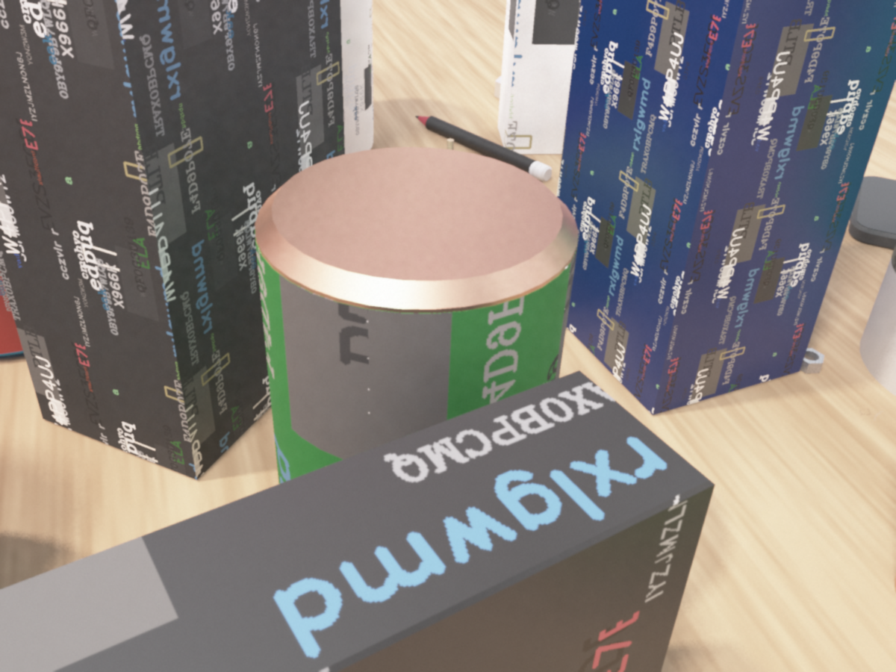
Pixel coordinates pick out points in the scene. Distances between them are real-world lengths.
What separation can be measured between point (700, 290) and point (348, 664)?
20.3 cm

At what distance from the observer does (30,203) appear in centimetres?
24.8

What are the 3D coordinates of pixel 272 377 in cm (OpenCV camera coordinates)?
(-4.2, 1.0, 21.4)

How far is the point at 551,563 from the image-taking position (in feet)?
0.459

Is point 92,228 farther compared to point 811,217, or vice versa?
point 811,217

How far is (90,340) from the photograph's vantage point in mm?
270

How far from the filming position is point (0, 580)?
0.250 m

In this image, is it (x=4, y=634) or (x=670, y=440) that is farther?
(x=670, y=440)

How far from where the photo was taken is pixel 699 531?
0.532 ft

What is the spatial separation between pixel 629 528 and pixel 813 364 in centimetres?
22.3

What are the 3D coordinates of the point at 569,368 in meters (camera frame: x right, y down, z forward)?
(0.046, 0.012, 0.341)

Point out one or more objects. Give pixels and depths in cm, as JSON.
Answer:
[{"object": "nut", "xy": [812, 361], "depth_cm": 34.1}]

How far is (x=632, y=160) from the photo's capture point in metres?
0.297

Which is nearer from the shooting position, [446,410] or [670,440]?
[446,410]

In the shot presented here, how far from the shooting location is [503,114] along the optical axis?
0.507 meters

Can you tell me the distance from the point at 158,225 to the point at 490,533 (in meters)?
0.135

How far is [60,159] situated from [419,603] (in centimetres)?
16.4

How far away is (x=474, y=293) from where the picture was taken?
0.180 metres
